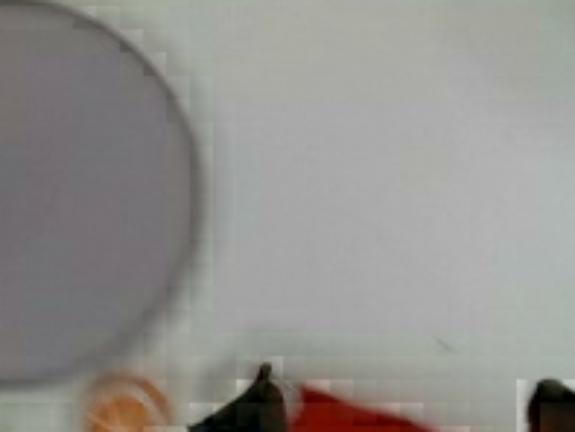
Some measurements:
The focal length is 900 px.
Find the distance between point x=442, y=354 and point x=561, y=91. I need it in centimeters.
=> Around 18.3 centimeters.
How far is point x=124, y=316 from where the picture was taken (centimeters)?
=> It's roughly 55.2 centimeters from the lens.
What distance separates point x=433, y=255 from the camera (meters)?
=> It's 0.576 meters away.
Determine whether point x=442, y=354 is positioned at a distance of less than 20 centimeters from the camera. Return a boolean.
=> False
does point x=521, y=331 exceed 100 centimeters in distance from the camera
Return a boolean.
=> False
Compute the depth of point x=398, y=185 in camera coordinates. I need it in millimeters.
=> I'd say 576 millimeters.
